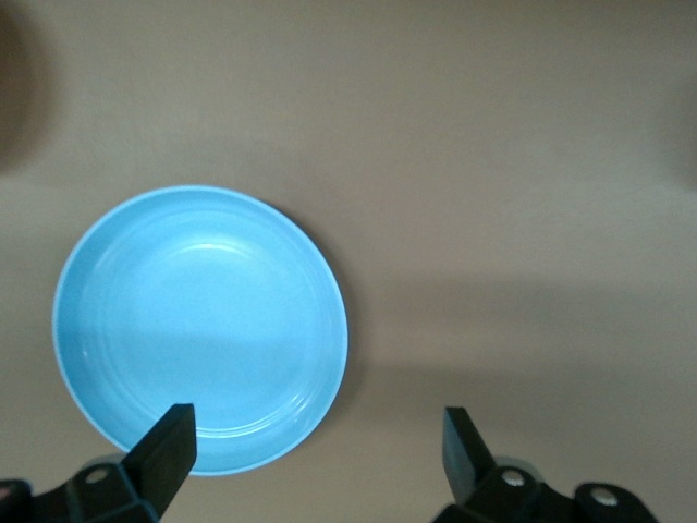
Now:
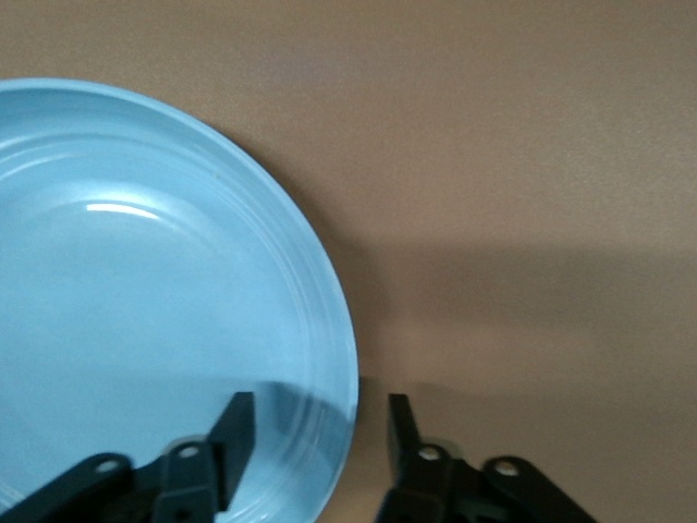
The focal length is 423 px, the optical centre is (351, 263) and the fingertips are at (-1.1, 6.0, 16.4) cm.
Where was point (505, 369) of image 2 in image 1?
[438, 352]
